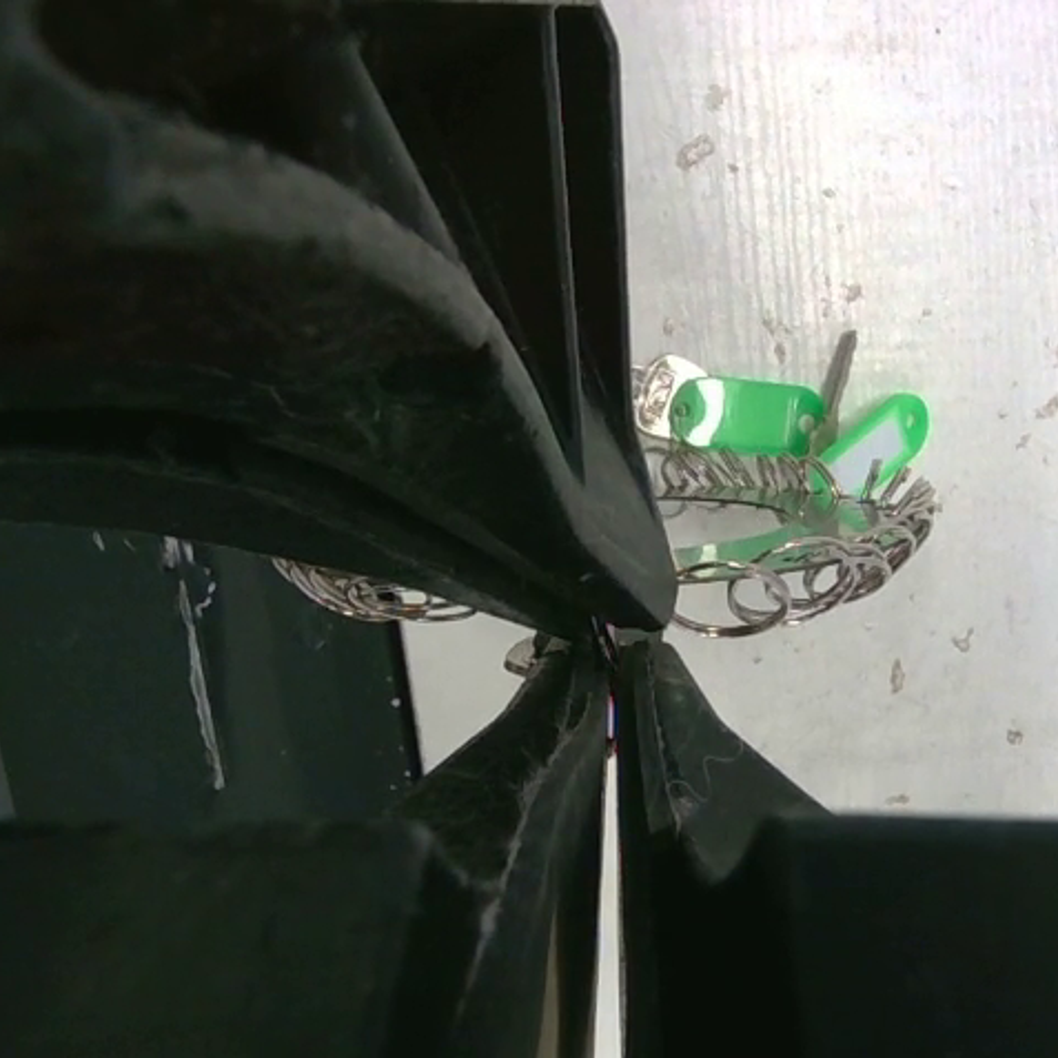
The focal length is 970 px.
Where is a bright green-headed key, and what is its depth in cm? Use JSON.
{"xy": [737, 415], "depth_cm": 29.0}
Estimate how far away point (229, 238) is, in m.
0.040
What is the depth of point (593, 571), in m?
0.108
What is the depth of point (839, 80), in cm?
28.1
